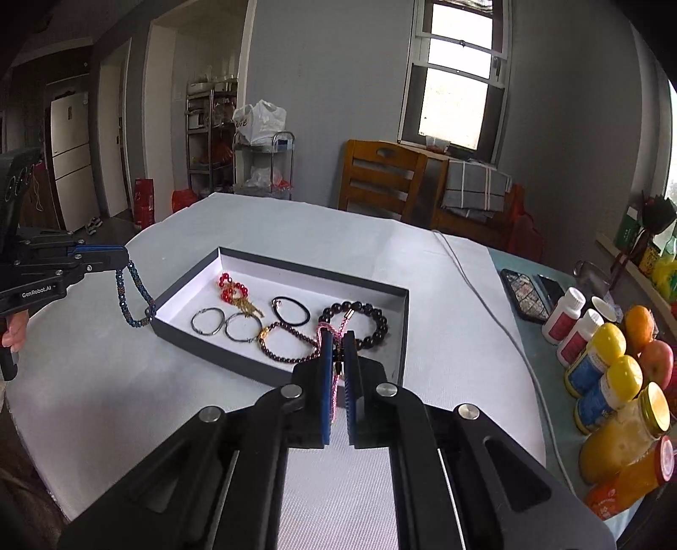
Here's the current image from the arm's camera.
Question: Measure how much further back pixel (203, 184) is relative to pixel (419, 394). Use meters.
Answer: 2.12 m.

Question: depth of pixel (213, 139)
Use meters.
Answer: 2.05 m.

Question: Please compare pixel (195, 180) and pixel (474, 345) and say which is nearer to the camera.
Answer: Pixel (474, 345).

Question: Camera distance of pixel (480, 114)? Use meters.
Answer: 1.02 m.

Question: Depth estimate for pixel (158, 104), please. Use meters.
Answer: 1.52 m.

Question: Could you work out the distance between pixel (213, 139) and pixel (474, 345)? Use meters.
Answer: 2.63 m.

